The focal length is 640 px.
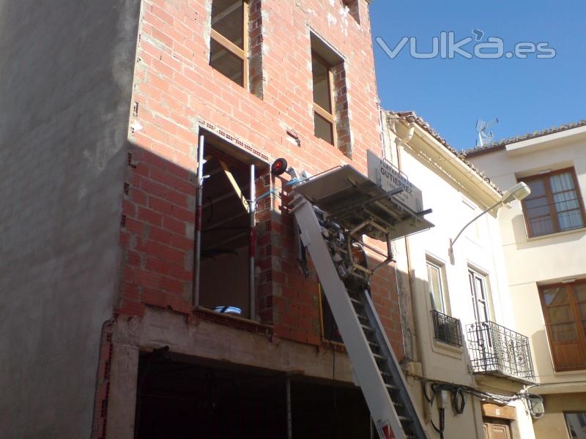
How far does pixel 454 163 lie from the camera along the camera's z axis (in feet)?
48.0

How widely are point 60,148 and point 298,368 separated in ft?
13.0

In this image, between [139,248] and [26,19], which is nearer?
[139,248]

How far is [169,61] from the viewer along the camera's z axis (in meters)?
7.74

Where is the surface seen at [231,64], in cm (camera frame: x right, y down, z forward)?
(-105, -265, 1100)

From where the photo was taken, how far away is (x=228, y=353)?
7.03 meters

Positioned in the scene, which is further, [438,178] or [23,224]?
[438,178]

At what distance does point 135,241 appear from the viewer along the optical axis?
651 centimetres

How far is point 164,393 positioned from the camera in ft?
32.9

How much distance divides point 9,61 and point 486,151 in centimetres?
1284

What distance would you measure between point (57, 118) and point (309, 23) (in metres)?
4.68

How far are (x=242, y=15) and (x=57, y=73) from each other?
9.63ft

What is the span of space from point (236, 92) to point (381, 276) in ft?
12.2

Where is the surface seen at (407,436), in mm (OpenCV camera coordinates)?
(1086, 2058, 6094)

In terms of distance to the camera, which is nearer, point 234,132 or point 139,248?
point 139,248

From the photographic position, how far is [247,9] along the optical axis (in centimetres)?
994

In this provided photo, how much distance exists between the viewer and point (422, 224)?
26.8 feet

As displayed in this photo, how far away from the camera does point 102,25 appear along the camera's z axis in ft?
26.7

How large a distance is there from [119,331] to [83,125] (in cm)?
283

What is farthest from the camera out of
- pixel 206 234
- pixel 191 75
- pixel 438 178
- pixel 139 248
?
pixel 438 178

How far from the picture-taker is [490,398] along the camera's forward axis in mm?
12945

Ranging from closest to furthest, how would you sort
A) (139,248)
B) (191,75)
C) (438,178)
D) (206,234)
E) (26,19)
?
(139,248) < (191,75) < (26,19) < (206,234) < (438,178)

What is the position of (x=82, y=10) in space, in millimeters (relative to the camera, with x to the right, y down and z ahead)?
(-2858, -2838, 8727)
